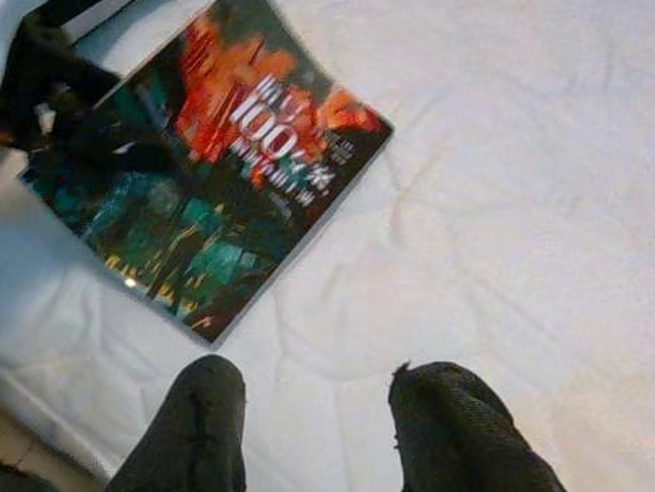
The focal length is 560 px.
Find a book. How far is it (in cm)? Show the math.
Pixel: (202, 175)
Edges: (107, 267), (317, 64)
Size in the image = √((317 - 107)² + (267 - 64)²) = 292 px
Actual size ≈ 18.7 cm
Distance = focal length × actual size / size in the image = 560 × 18.7 / 292 = 35.9 cm
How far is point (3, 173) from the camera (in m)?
0.356
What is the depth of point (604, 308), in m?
0.299
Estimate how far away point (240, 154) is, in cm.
33.9
